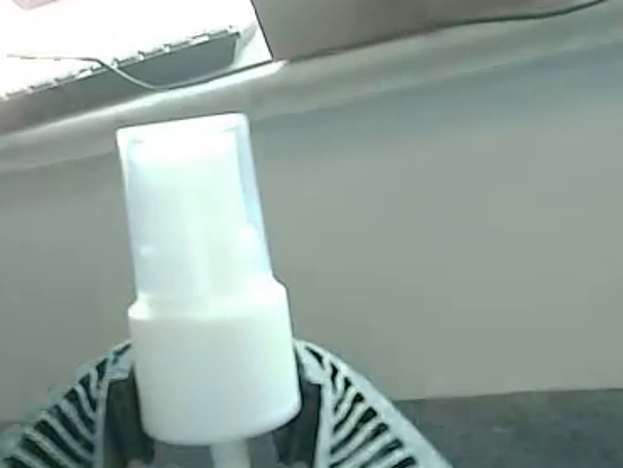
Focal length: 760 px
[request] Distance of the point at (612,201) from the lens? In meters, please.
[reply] 0.464
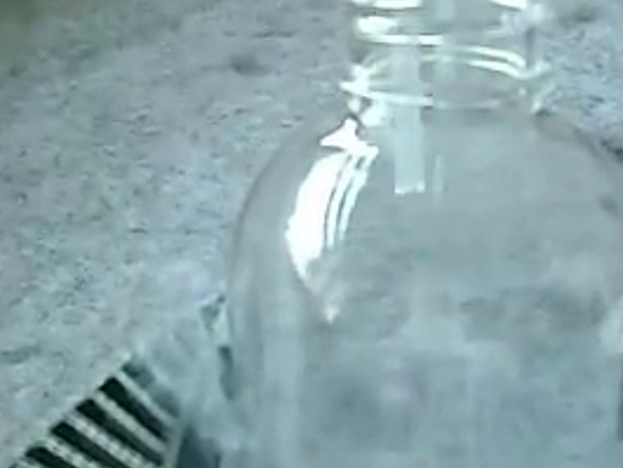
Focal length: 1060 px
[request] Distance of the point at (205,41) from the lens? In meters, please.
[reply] 0.457
